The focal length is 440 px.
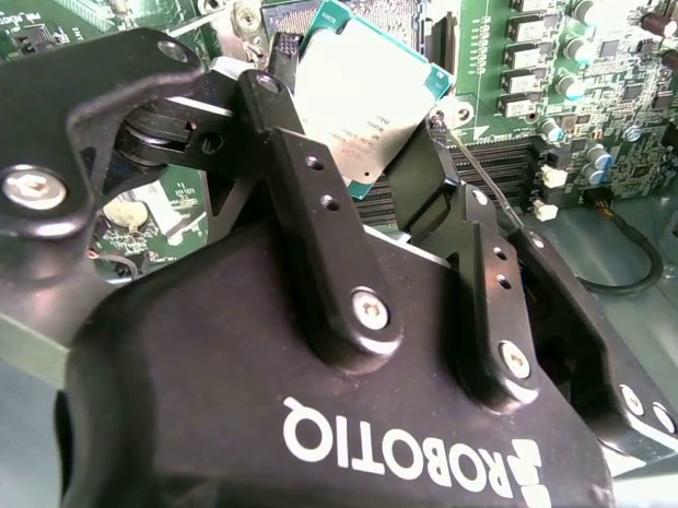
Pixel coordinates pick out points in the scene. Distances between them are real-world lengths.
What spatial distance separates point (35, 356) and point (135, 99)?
0.188 ft

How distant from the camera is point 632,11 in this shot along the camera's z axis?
16.5 cm

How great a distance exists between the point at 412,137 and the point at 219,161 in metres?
0.07

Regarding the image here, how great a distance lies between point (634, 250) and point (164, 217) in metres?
0.21

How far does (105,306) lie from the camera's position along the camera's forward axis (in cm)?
6.4

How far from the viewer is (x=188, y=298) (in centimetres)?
6.5

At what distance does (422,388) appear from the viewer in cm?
7.4

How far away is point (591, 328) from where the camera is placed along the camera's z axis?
10.5 centimetres

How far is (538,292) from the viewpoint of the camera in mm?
119

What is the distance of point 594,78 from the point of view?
182 millimetres

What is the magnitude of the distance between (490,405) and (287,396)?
3.8 cm

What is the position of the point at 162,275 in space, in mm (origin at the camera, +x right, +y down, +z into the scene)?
(-28, 3, 68)

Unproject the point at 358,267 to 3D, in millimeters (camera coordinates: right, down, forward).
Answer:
(3, 2, 77)

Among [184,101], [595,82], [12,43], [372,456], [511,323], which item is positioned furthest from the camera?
[595,82]

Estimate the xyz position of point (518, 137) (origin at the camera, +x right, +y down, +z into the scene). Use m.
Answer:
(0.083, -0.054, 0.199)

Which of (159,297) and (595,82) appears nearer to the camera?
(159,297)

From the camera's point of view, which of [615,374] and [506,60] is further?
[506,60]

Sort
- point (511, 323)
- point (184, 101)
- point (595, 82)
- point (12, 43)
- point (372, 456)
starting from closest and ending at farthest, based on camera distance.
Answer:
1. point (372, 456)
2. point (511, 323)
3. point (184, 101)
4. point (12, 43)
5. point (595, 82)

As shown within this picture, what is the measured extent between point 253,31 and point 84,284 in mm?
121

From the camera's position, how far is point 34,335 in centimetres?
6.0

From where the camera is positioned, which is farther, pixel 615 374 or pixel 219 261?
pixel 615 374

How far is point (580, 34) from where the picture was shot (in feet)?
0.56

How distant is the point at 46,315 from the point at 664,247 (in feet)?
0.77
